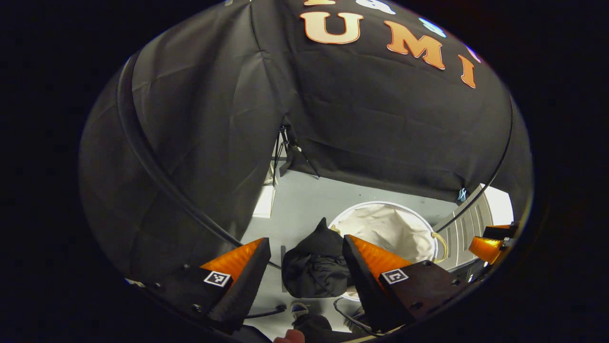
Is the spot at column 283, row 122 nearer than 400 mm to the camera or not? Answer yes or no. no
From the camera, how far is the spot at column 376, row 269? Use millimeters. approx. 77 mm
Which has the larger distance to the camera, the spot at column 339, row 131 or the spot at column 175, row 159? the spot at column 339, row 131
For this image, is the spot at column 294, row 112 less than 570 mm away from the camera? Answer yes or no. no
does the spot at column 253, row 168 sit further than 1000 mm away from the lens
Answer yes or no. no
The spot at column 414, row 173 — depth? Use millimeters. approx. 827 mm
